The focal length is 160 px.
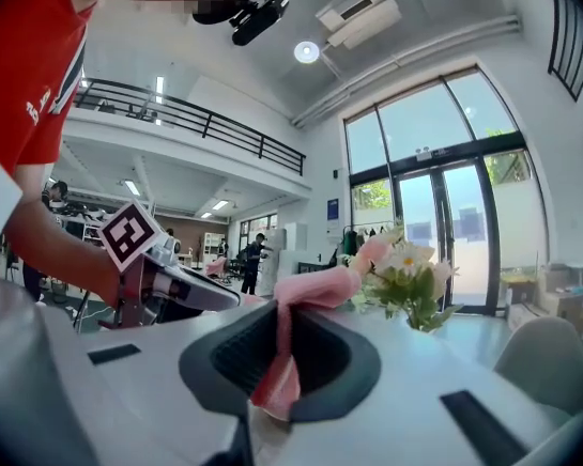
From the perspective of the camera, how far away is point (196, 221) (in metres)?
6.16

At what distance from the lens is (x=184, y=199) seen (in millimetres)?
4720

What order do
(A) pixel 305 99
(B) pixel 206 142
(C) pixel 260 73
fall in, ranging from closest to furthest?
(B) pixel 206 142, (C) pixel 260 73, (A) pixel 305 99

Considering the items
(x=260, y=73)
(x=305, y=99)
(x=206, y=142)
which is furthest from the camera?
(x=305, y=99)

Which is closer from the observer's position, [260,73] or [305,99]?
[260,73]

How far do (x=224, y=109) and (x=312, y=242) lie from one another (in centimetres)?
372.5

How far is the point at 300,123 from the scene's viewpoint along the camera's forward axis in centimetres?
404.1

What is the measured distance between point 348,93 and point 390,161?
6.485 ft

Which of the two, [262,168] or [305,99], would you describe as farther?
[305,99]

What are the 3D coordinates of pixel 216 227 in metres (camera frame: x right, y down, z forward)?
(-3.140, -0.220, 6.356)

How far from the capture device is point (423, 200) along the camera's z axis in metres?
2.32

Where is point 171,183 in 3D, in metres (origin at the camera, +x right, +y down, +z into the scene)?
(-3.139, -1.264, 3.485)

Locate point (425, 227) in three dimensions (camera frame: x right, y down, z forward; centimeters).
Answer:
(226.6, -6.6, 228.4)

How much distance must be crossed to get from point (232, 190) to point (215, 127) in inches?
68.01

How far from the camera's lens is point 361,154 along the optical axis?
3.26 meters

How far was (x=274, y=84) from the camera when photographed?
11.421 ft

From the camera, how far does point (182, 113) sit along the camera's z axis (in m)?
2.38

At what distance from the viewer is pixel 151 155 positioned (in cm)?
191.9

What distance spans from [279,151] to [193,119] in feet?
6.83

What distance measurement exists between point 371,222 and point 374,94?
293.0cm

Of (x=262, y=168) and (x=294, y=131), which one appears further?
(x=294, y=131)

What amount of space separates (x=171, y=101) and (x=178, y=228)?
487.0 centimetres

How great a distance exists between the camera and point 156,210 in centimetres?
517.0
